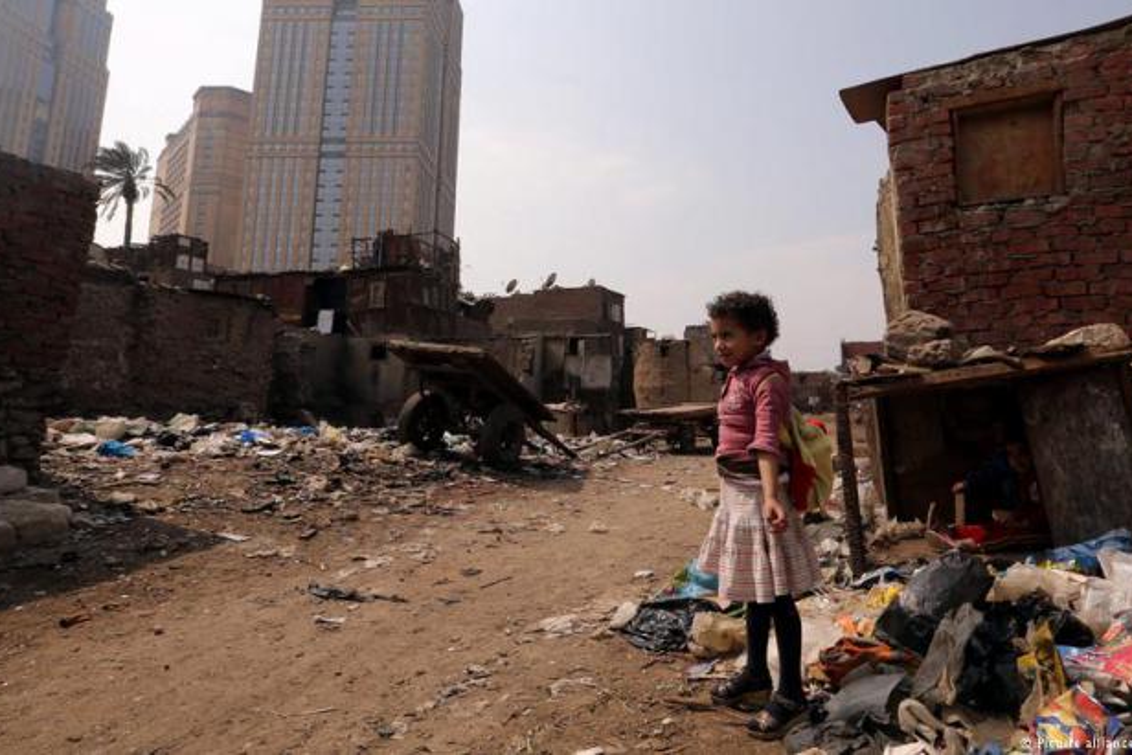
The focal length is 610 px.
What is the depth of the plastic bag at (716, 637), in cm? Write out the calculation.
Endpoints: (689, 634), (745, 634)
True span ≈ 28.8 cm
Span in the image = 745 - 689 = 56 px
Depth = focal length · true span / span in the image = 610 · 28.8 / 56 = 313.7 cm
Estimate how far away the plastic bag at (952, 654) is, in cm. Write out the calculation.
Endpoints: (964, 604), (928, 705)
True span ≈ 40.7 cm
Span in the image = √((964 - 928)² + (705 - 604)²) = 107 px
Depth = focal length · true span / span in the image = 610 · 40.7 / 107 = 232.0 cm
